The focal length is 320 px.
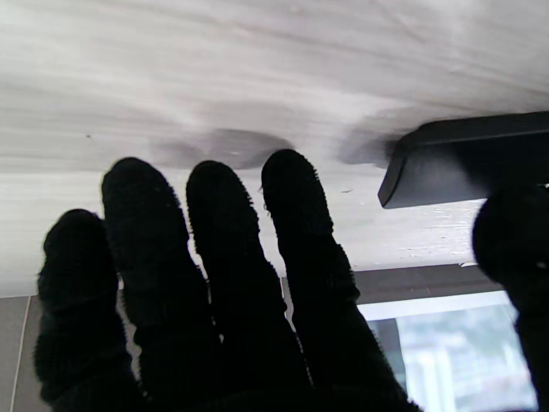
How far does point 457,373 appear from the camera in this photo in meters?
0.53

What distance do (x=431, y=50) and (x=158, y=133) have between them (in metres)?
0.07

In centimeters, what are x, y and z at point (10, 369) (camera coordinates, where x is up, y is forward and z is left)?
(-18.0, 34.8, 29.0)

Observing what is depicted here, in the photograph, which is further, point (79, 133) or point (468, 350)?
point (468, 350)

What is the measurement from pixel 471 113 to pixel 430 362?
56.0cm

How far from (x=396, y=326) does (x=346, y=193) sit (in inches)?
18.58

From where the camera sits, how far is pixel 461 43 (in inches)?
2.72

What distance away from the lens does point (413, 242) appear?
0.967 ft

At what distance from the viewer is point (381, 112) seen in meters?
0.09

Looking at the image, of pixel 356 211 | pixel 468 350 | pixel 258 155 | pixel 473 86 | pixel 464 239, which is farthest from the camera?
pixel 468 350

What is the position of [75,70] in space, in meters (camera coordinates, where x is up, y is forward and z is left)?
(0.027, 0.065, 0.040)

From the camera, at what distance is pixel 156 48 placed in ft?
0.20

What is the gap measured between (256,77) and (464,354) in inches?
25.69

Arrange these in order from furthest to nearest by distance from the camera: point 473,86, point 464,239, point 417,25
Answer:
point 464,239 > point 473,86 > point 417,25

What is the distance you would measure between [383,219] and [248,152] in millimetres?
126

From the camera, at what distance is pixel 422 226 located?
23.0 centimetres

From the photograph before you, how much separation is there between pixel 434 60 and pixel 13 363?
1.562 ft

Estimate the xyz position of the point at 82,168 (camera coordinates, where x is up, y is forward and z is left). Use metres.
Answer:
(0.012, 0.101, 0.060)

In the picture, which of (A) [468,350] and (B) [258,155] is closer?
(B) [258,155]

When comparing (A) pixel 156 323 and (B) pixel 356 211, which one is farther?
(B) pixel 356 211

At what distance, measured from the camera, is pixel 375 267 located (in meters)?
0.44

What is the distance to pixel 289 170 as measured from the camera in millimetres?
94

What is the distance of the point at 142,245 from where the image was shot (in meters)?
0.07
